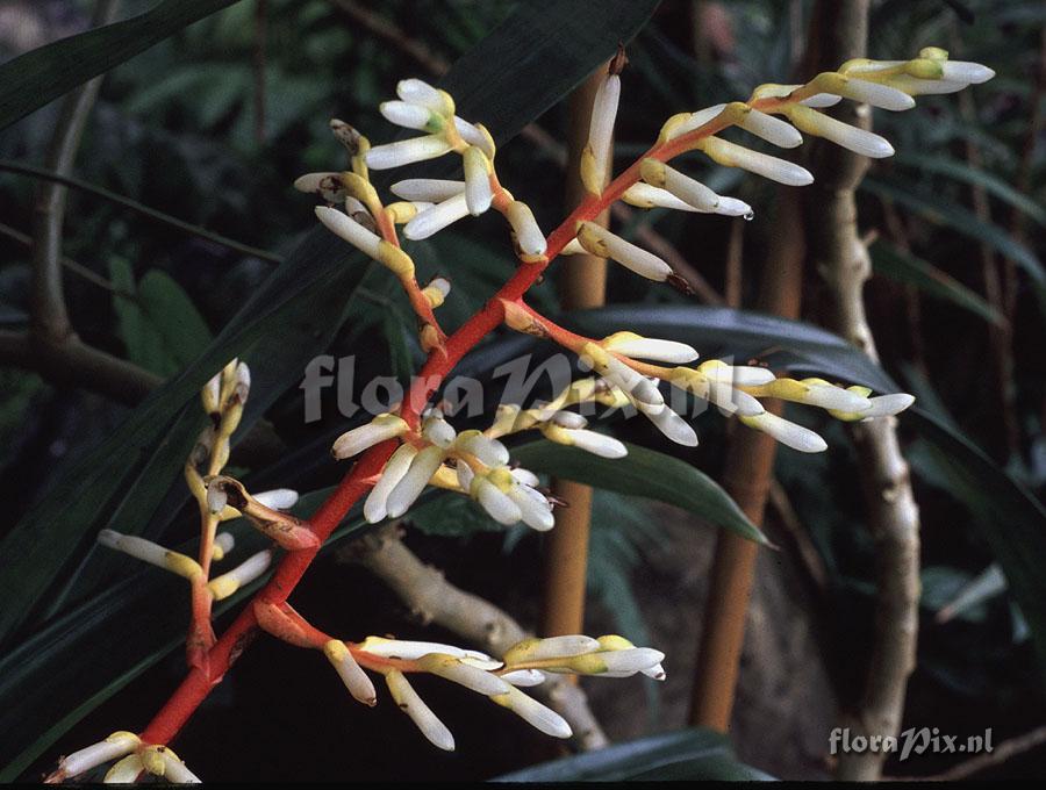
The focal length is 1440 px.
the red stem segment distance from lens: 10.2 inches.
farther of the green leaf at (646, 762) and the white flower bud at (416, 650): The green leaf.
nearer the camera, the cluster of white buds at (765, 128) or the dark green leaf at (742, 339): The cluster of white buds.
Distance (the white flower bud at (416, 650), the red stem segment at (382, 452)): 1.4 inches.
camera range to point (114, 615): 11.6 inches.
distance from camera to point (79, 560): 12.5 inches.
